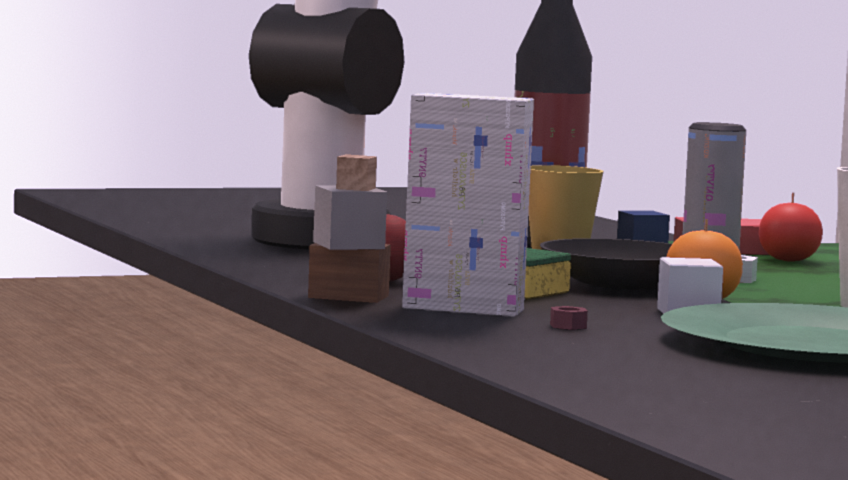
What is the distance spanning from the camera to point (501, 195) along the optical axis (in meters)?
1.642

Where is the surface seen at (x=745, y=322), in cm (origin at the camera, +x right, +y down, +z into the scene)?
(24.4, 6.3, 162.9)

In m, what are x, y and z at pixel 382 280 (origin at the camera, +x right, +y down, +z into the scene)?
(-0.033, 0.032, 1.707)

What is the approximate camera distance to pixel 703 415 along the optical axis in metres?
1.298

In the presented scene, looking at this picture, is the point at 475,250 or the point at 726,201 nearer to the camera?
the point at 475,250

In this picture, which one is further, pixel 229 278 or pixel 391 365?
pixel 229 278

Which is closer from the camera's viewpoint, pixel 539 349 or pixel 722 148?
pixel 539 349

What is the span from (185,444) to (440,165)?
100.99 inches

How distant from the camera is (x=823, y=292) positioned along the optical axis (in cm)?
185.9

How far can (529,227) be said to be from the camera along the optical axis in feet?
6.949

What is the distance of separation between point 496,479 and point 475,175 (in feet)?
7.730

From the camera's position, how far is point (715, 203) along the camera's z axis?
1957mm

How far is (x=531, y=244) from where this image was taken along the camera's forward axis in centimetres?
205.9

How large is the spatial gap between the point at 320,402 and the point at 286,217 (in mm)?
2614

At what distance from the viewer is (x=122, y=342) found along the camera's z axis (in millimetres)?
5226

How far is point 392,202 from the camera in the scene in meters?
2.460

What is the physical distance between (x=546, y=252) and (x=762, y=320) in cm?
22.4
